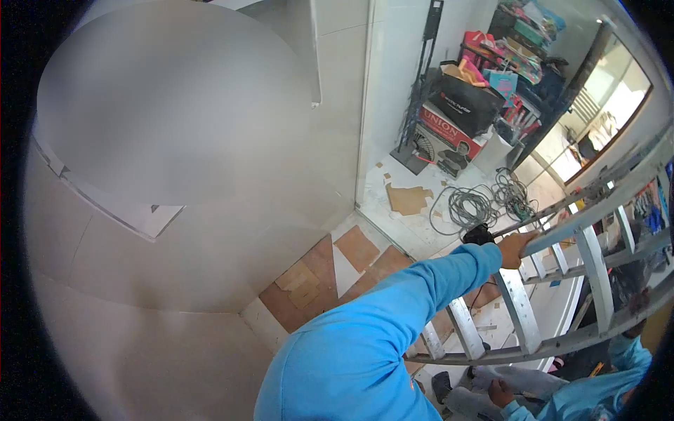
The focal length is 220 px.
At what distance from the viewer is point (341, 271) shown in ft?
4.372

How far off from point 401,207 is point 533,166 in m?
1.649

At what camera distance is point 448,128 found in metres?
1.309

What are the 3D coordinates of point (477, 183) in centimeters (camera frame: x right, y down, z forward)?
(105.2, -20.1, 168.0)

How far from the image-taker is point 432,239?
1.439 meters

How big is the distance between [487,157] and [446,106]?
2.793 ft

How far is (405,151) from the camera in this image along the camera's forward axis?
5.659 ft

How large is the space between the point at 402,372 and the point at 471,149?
1.483 meters

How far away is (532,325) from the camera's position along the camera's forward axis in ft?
1.244

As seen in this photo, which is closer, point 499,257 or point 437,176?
point 499,257

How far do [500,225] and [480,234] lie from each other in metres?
0.323

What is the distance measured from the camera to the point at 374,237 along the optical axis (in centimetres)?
145.8

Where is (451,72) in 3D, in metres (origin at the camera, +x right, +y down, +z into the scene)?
(0.574, -0.814, 1.034)

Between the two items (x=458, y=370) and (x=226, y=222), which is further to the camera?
(x=458, y=370)

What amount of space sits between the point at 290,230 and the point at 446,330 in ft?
4.022

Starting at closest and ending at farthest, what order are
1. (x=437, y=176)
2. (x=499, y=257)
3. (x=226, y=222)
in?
(x=499, y=257)
(x=226, y=222)
(x=437, y=176)

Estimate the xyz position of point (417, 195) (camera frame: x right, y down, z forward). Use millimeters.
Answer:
(458, -87, 1594)

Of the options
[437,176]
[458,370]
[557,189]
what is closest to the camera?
[458,370]

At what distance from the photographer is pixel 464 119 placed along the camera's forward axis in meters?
1.199

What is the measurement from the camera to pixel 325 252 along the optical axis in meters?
1.393

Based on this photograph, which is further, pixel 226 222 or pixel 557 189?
pixel 557 189

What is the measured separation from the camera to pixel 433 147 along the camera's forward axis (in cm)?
156.3

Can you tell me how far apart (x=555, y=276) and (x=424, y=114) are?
1.346 metres
